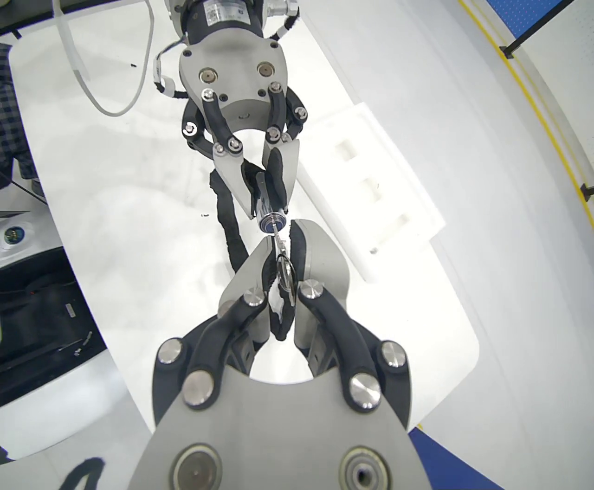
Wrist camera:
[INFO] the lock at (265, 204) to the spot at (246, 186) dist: 0.7 inches
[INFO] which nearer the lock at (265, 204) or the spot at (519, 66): The lock at (265, 204)
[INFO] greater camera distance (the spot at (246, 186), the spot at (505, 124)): The spot at (505, 124)
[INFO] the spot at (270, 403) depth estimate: 2.2 inches
